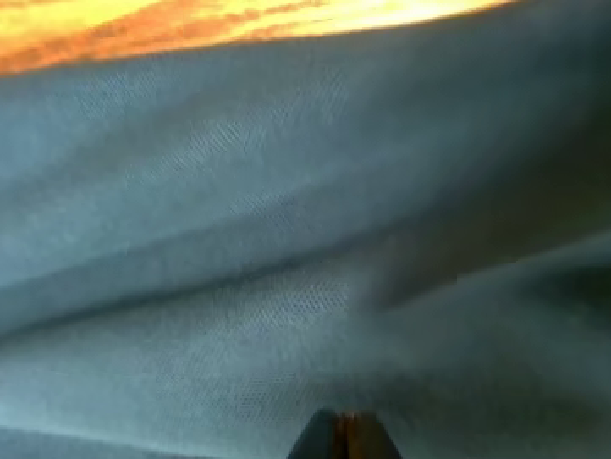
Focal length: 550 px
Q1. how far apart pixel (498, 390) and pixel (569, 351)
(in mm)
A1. 21 mm

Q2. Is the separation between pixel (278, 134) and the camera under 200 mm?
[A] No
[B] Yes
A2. B

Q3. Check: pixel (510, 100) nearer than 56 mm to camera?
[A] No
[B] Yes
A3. A

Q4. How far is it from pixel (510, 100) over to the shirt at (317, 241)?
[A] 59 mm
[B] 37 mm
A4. A

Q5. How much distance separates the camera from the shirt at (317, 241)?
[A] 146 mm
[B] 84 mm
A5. A

